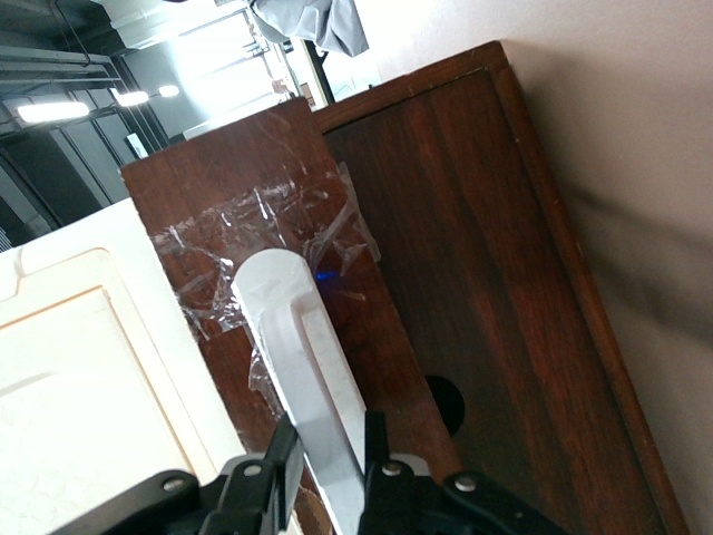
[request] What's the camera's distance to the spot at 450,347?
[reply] 9.8 inches.
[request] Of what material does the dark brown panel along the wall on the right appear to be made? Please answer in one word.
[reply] Wood
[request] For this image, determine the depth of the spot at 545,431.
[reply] 10.2 inches.
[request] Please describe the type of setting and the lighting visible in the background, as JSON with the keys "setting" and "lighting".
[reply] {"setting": "indoors", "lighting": "bright white ceiling lights"}
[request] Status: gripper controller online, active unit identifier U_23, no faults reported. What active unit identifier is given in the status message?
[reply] The active unit identifier is U_23.
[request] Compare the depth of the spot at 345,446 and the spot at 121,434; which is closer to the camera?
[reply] The spot at 345,446.
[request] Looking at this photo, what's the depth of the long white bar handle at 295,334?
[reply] 5.7 inches.
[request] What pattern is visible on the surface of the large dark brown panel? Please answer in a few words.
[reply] Streaked grain with reddish bands
